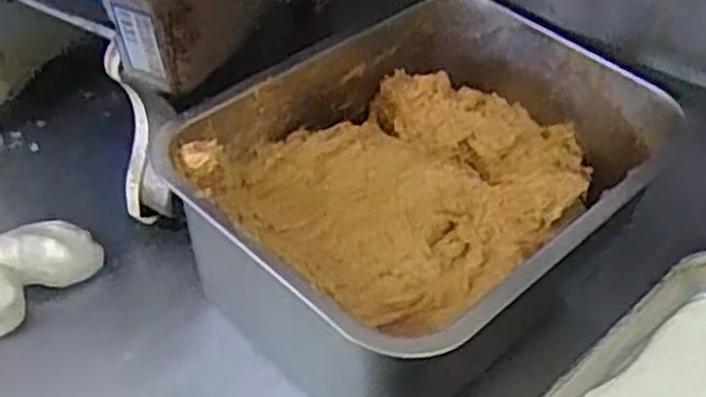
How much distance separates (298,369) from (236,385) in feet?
0.17

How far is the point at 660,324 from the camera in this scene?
49.4 cm

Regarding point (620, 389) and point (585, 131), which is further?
point (585, 131)

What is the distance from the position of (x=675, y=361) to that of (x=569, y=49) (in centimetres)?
30.4

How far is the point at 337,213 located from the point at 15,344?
0.26m

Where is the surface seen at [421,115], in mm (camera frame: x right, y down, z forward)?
(55, -67, 681)

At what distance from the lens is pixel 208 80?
1.962ft

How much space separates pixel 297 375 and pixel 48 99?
15.97 inches

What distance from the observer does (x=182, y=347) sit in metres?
0.64

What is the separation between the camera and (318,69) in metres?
0.68

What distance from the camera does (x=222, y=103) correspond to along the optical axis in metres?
0.61

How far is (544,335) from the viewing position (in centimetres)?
65.6

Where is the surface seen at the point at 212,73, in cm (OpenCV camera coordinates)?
(-10.0, -8.8, 59.3)

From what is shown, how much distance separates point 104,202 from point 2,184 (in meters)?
0.10

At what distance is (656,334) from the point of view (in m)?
0.49

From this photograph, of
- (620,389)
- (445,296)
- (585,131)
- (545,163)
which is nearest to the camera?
(620,389)

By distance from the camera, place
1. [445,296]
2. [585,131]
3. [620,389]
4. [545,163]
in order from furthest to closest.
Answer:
[585,131] → [545,163] → [445,296] → [620,389]

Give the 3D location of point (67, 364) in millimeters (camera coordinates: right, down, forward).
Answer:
(-218, 127, 631)

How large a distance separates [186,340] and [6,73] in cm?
33.9

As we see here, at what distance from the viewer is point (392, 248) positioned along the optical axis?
0.60m

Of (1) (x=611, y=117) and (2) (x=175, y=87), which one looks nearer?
(2) (x=175, y=87)

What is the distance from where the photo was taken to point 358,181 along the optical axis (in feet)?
2.10
